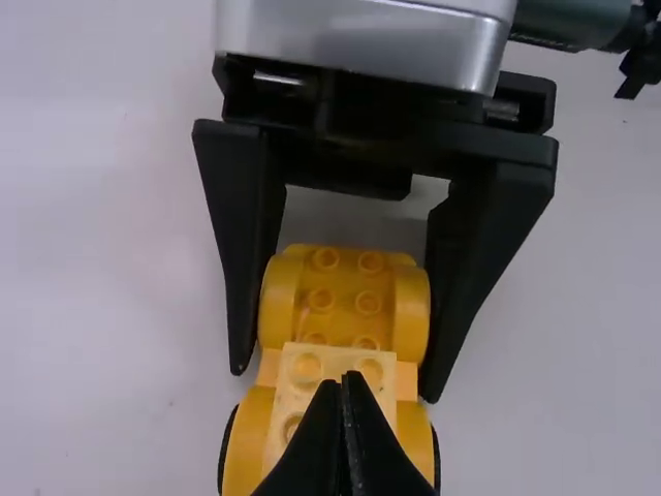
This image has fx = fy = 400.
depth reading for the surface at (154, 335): 153 mm
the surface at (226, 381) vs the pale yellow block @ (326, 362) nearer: the pale yellow block @ (326, 362)
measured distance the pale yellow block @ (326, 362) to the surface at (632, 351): 129 mm
